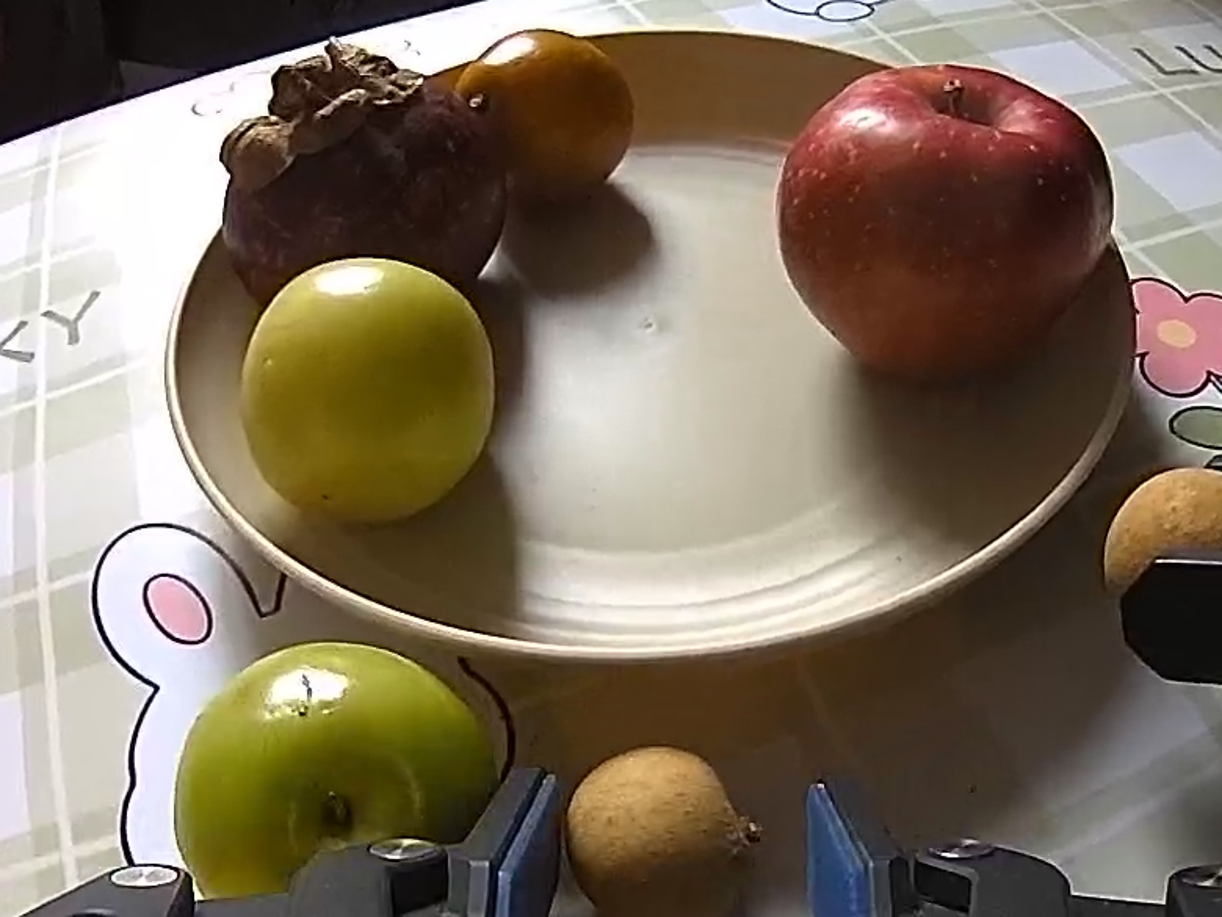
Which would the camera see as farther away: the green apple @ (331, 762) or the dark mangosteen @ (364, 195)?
In terms of distance to the camera, between the green apple @ (331, 762) and the dark mangosteen @ (364, 195) the larger belongs to the dark mangosteen.
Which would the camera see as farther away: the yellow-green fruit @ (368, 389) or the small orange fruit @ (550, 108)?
In terms of distance to the camera, between the yellow-green fruit @ (368, 389) and the small orange fruit @ (550, 108) the larger belongs to the small orange fruit.
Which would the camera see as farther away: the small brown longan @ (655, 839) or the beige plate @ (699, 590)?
In terms of distance to the camera, between the small brown longan @ (655, 839) and the beige plate @ (699, 590) the larger belongs to the beige plate.
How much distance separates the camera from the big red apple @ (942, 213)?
The big red apple @ (942, 213) sits 19.3 cm from the camera.
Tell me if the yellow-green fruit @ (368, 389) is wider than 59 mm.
No.
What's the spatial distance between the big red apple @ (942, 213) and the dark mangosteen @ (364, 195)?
In the real scene, the big red apple @ (942, 213) and the dark mangosteen @ (364, 195) are separated by 10.8 cm, point to point.
